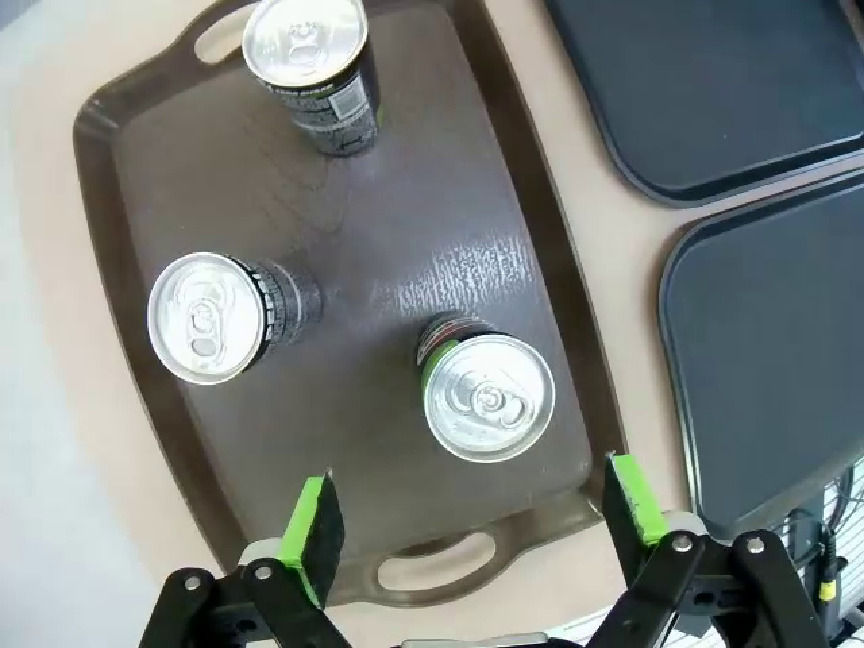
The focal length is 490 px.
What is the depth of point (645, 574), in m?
0.082
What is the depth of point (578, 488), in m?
0.326
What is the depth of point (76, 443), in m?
0.296
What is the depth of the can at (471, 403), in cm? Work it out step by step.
Actual span ~ 5.0 cm
Edges: (449, 449), (506, 334)
Span in pixels = sqrt((506 - 449)**2 + (449 - 334)**2) = 128 px
Distance = focal length * actual span / span in pixels = 490 * 5.0 / 128 = 19.1 cm
